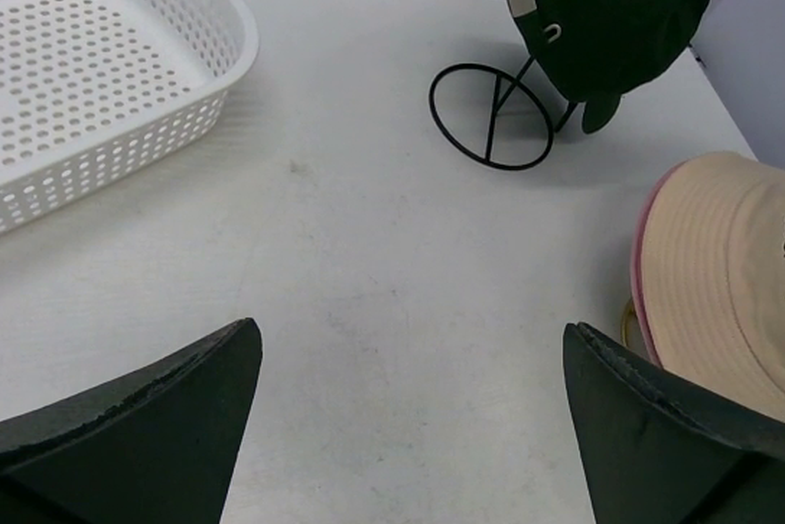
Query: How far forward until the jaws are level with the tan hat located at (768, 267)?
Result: The fingertips would draw level with the tan hat located at (768, 267) after a forward move of 16.5cm.
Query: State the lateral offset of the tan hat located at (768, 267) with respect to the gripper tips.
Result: Centering the tool tip on the tan hat located at (768, 267) calls for a sideways translation of 23.2cm to the right.
